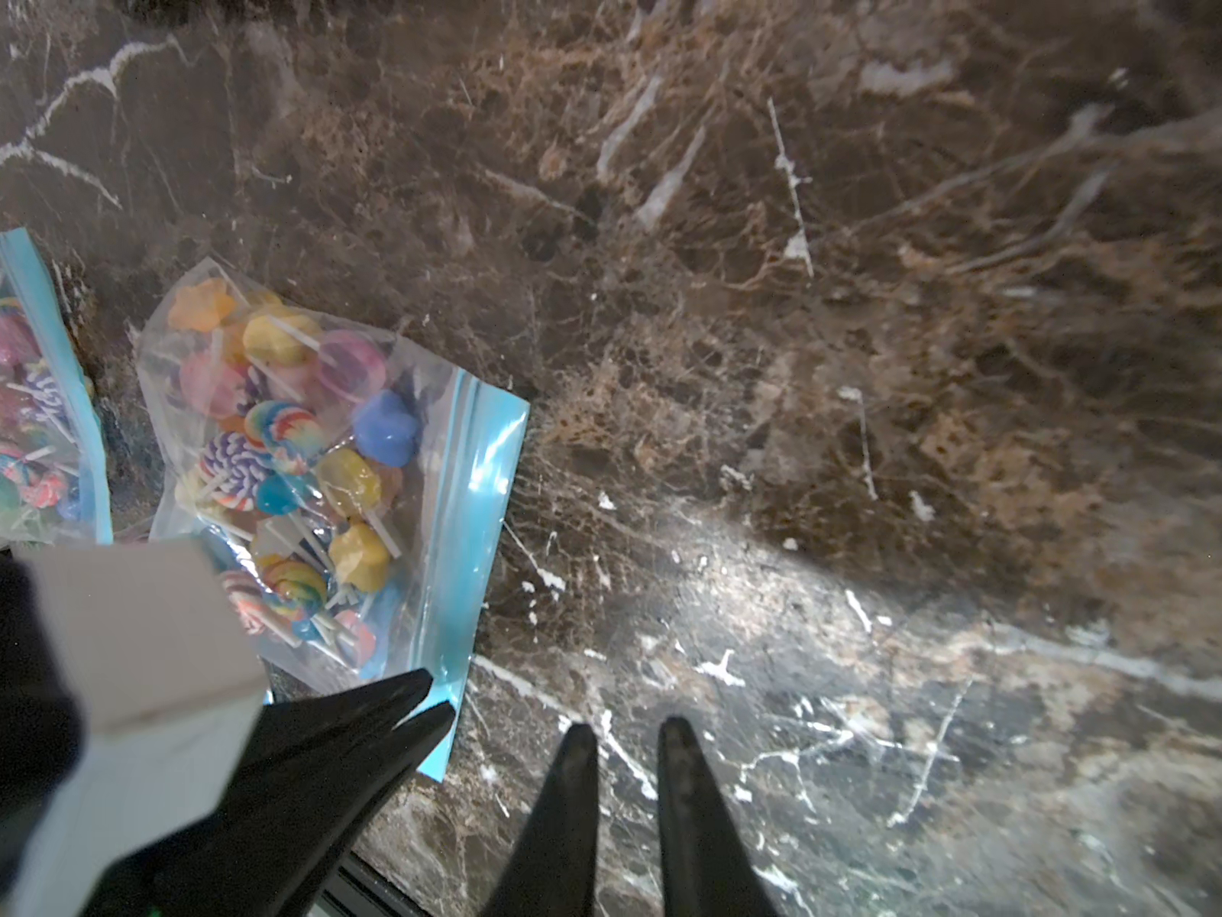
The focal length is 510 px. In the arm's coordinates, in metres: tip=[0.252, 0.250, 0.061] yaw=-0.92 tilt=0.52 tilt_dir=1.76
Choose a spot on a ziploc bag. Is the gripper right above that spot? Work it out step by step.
Ziploc bag: pixel (341, 450)
Spot straight below the gripper: (716, 614)
Gap right in the image ≈ -0.130 m
Gap up in the image ≈ 0.031 m
Image right, in the arm's axes = (cos(yaw), sin(yaw)) = (cos(-0.92), sin(-0.92)) = (0.606, -0.796)
Image up, in the arm's axes = (-sin(yaw), cos(yaw)) = (0.796, 0.606)
Move = gap right × image right + gap up × image up = -0.130 × (0.606, -0.796) + 0.031 × (0.796, 0.606) = (-0.054, 0.122) m
New position = tip + move = (0.252, 0.250) + (-0.054, 0.122) = (0.198, 0.372) m
Length of the move = √((-0.054)² + 0.122²) = 0.133 m
Lined up (within 0.02 m)? 0.133 ≥ 0.02, so no
